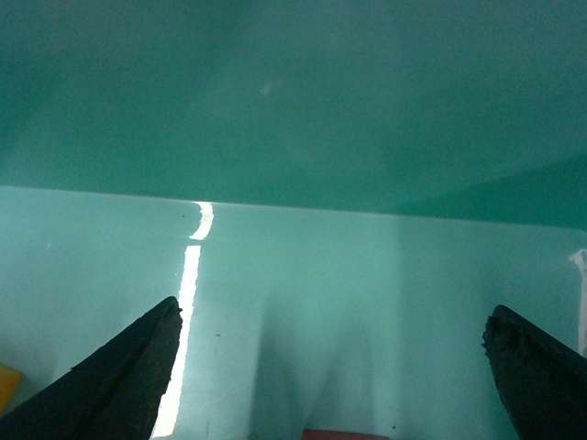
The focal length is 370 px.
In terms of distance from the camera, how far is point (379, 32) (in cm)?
7.3

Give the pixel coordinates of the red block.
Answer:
(348, 434)

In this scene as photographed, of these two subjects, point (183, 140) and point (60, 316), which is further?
point (60, 316)

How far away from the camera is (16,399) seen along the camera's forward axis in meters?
0.135

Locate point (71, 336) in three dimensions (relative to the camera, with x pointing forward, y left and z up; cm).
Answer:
(14.1, 8.8, -4.2)

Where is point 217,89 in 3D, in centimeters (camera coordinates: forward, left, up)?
(9.2, 2.1, 3.5)

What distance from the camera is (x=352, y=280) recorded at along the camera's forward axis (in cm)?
14.0

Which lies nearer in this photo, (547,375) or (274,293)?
(547,375)

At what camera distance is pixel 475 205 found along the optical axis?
13.3 cm

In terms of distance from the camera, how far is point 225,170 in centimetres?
12.5

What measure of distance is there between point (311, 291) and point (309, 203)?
0.112ft

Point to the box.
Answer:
(293, 92)

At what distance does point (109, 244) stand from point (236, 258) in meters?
0.054

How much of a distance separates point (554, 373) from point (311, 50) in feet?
0.281

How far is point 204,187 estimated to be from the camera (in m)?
0.141

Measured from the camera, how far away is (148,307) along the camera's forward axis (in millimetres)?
142

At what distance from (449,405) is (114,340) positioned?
109 mm

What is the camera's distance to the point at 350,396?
0.422 feet

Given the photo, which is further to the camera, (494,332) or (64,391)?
(494,332)
